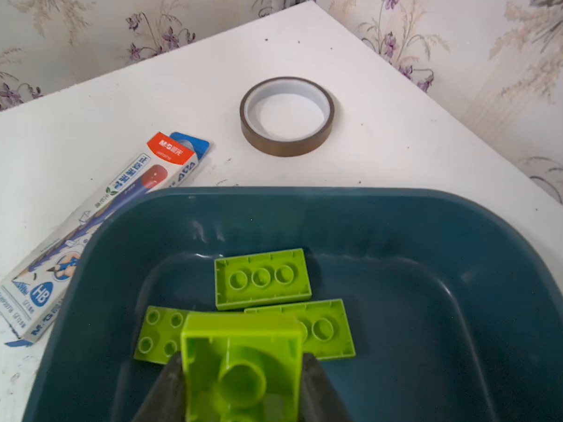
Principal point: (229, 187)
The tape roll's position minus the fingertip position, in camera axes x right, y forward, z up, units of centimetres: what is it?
(3.2, 19.3, 8.9)
